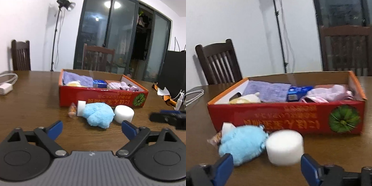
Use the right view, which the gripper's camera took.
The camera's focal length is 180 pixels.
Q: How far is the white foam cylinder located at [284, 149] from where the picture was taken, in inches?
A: Approx. 10 inches.
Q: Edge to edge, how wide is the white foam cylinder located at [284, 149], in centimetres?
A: Approx. 6 centimetres.
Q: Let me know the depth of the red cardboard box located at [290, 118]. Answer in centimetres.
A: Approx. 32 centimetres.
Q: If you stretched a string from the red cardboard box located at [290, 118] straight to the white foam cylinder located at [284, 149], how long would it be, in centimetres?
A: Approx. 8 centimetres.
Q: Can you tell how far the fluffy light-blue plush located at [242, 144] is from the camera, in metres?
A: Approx. 0.29 metres.
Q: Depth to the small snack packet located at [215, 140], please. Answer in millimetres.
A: Approx. 348 millimetres.
